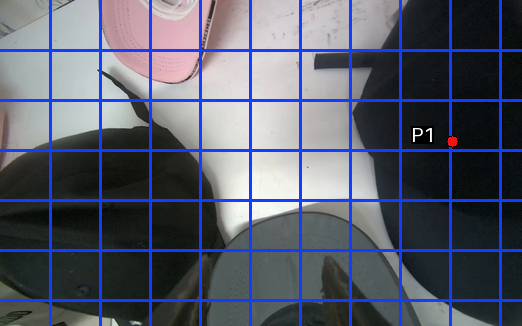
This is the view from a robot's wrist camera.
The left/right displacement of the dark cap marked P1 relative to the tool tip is 106 mm to the right.
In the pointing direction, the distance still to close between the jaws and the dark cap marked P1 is 35 mm.
